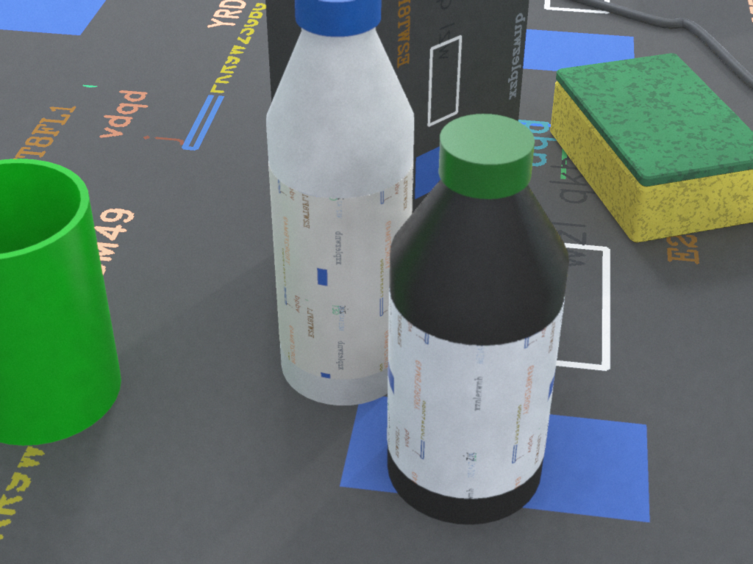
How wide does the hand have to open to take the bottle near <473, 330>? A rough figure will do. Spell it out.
six centimetres

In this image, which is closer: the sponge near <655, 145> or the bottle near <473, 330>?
the bottle

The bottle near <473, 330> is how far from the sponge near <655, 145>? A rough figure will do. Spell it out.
twenty-four centimetres

